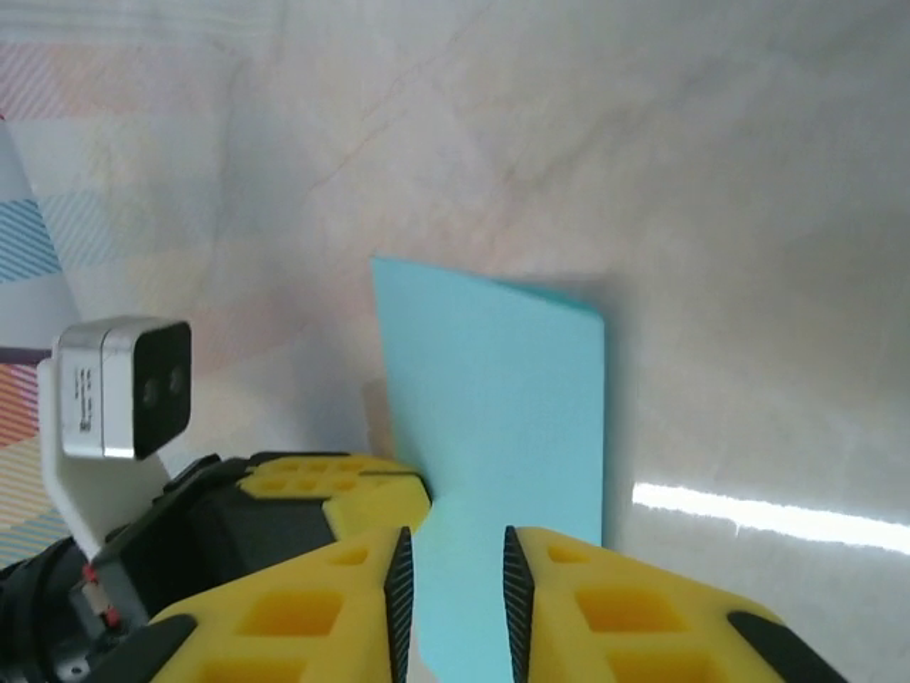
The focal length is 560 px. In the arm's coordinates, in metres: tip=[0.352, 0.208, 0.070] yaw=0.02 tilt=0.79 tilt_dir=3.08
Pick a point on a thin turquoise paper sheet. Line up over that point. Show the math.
Thin turquoise paper sheet: at (498, 363)
Spot straight below the gripper: (639, 418)
Gap right in the image ≈ -0.043 m
Gap up in the image ≈ 0.001 m
Image right, in the arm's axes = (cos(yaw), sin(yaw)) = (cos(0.02), sin(0.02)) = (1.000, 0.020)
Image up, in the arm's axes = (-sin(yaw), cos(yaw)) = (-0.020, 1.000)
Move = gap right · image right + gap up · image up = -0.043 · (1.000, 0.020) + 0.001 · (-0.020, 1.000) = (-0.043, 0.000) m
Goal = tip + move = (0.352, 0.208) + (-0.043, 0.000) = (0.309, 0.208) m
Length of the move = √((-0.043)² + 0.000²) = 0.043 m
Lined up to begin with (within 0.02 m)? 0.043 ≥ 0.02, so no
